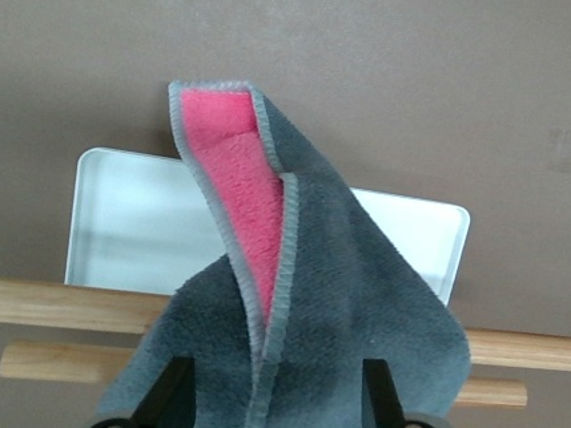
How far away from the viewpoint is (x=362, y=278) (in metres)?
0.189

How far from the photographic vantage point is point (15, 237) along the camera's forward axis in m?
0.296

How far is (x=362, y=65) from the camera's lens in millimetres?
300

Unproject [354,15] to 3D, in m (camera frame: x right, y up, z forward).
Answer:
(0.040, 0.115, 0.292)

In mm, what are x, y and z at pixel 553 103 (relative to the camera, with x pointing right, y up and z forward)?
(175, 73, 325)

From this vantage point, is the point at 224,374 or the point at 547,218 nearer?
the point at 224,374

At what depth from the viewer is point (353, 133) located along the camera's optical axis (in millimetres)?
311

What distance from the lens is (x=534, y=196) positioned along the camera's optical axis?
1.120 feet

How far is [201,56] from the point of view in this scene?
0.936ft

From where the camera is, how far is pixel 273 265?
17.7 centimetres

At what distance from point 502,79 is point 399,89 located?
0.069m

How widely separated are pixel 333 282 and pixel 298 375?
33 millimetres

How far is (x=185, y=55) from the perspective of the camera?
0.284 m

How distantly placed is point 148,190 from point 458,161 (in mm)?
193

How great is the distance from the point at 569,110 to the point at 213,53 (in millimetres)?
233

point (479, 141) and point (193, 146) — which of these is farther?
point (479, 141)

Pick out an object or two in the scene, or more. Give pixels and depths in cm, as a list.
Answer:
- white tray (148,223): 30.3 cm
- cloth (321,318): 17.1 cm

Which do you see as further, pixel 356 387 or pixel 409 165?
pixel 409 165
